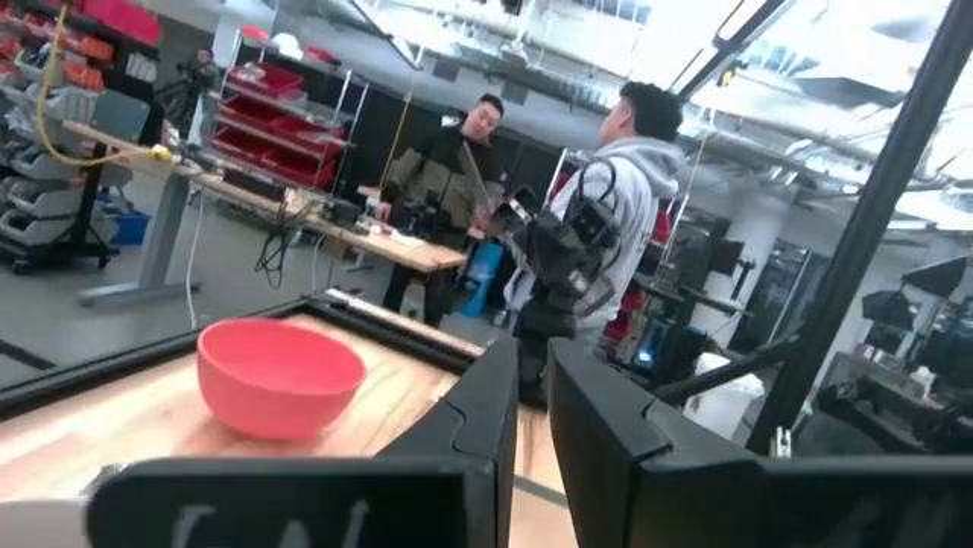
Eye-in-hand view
**Question:** Where in the image can you see a bowl?
**Answer:** <282, 373>

